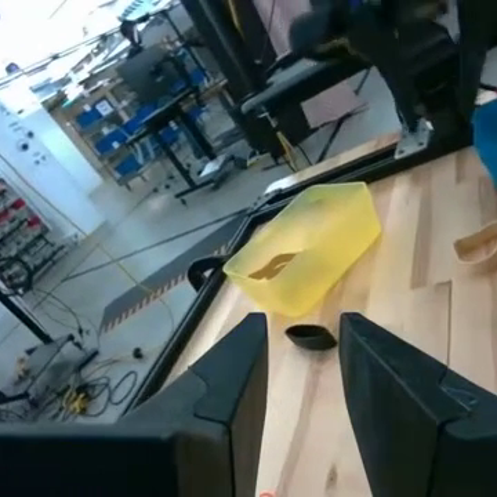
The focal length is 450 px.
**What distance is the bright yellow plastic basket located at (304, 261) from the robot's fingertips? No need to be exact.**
From the fingertips, the distance to the bright yellow plastic basket comes to 404 mm.

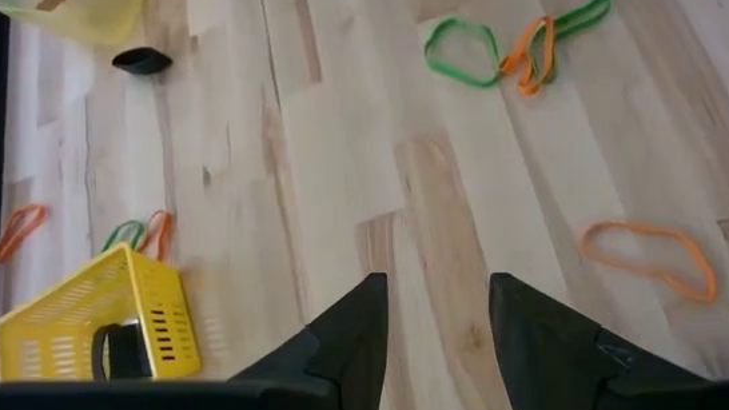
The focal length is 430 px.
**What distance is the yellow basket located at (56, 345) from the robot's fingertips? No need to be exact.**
From the fingertips, the distance to the yellow basket located at (56, 345) comes to 418 mm.

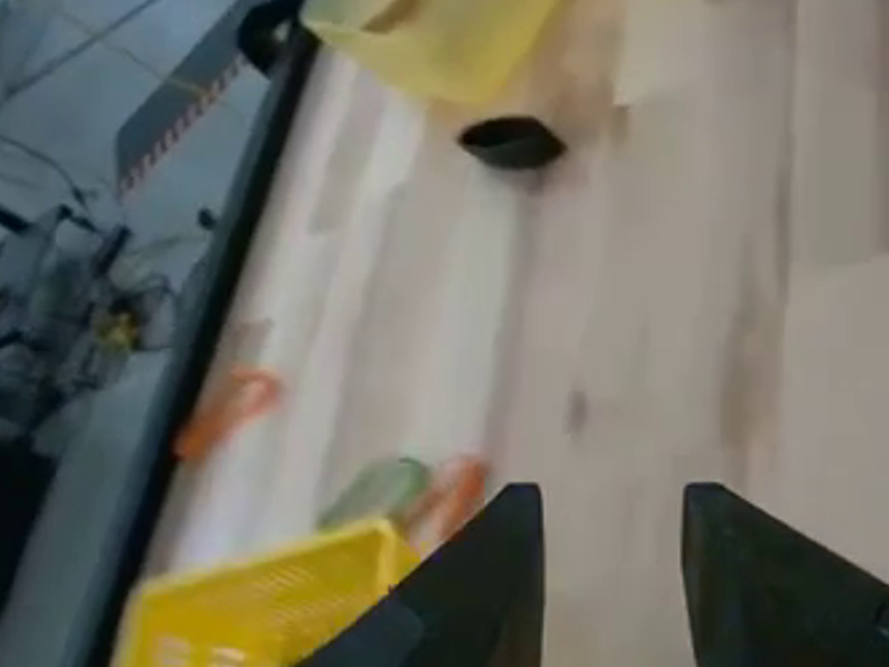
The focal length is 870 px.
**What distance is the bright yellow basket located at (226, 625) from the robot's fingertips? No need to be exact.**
From the fingertips, the distance to the bright yellow basket located at (226, 625) comes to 314 mm.

